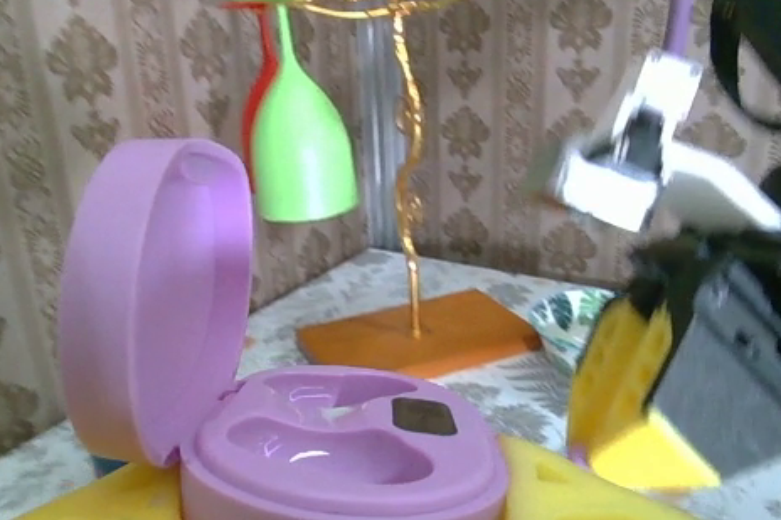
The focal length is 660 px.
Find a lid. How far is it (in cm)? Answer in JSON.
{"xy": [122, 377], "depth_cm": 6.3}
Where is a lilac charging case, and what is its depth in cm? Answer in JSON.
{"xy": [342, 488], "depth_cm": 6.4}
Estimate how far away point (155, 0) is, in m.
0.602
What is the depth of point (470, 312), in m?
0.674
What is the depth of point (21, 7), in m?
0.504
